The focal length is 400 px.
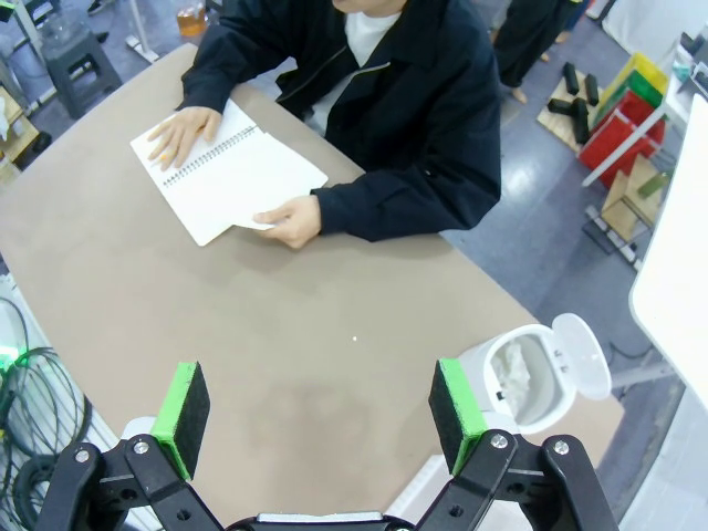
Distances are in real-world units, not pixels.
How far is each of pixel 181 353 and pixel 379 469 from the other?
33.5cm

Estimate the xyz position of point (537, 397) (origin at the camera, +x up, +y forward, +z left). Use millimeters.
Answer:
(-168, 500, -252)

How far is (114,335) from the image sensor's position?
546 mm

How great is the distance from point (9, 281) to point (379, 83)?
886 mm

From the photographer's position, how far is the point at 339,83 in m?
0.72

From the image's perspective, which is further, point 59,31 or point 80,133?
point 59,31

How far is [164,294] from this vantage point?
0.58 metres

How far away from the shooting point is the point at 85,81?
1.72 meters

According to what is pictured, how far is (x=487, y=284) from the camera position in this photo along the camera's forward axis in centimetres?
64.3

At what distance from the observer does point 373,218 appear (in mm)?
605

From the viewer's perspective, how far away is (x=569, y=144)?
1939 millimetres

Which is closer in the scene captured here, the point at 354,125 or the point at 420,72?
the point at 420,72

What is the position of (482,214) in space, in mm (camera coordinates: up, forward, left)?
(100, 624, -207)

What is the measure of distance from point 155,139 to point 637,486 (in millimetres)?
2201

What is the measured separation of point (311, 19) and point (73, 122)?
172.3cm

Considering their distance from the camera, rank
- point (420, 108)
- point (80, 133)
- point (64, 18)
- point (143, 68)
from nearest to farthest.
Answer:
point (420, 108)
point (80, 133)
point (64, 18)
point (143, 68)

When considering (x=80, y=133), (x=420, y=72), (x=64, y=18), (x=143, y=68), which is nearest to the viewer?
(x=420, y=72)

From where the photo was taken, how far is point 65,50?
1.30 meters

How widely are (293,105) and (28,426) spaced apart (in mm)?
892

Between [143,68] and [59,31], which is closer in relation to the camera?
[59,31]

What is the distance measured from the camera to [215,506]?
48.7 cm

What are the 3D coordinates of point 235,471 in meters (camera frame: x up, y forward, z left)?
(-0.278, 0.508, 0.170)

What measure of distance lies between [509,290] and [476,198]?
1.14 metres
